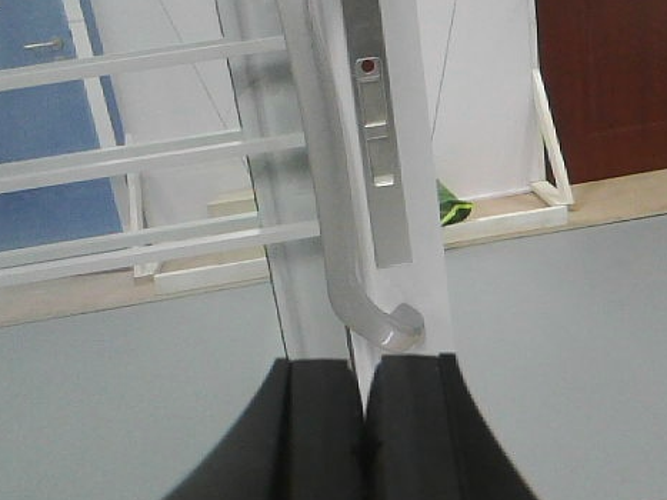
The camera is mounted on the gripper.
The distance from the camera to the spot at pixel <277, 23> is 45.8 cm.
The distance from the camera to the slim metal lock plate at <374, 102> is 47.2 cm.
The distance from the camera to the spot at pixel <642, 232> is 260.9 cm.
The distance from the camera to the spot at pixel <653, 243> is 248.7 cm.
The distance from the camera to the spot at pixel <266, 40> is 46.2 cm.
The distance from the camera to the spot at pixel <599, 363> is 182.3 cm.
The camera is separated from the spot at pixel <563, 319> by 208.1 cm.
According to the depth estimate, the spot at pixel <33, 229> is 54.9 cm from the camera.
